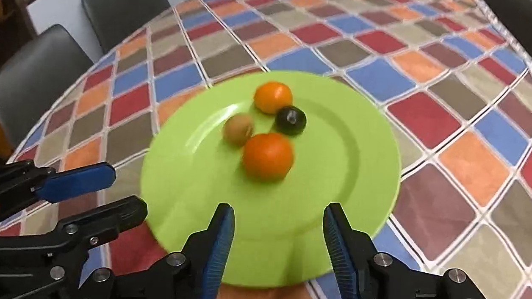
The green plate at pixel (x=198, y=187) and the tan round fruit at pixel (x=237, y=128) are 0.059 metres apart.
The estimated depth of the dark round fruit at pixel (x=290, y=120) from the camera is 0.226 metres.
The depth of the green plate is 0.209 metres.
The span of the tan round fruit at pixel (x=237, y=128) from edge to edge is 0.026 metres.
